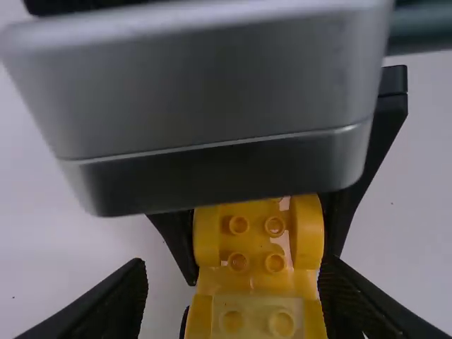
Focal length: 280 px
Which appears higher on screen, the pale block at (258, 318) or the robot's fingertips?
the robot's fingertips
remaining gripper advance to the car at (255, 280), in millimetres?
12mm
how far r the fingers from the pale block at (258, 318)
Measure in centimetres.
2.1cm
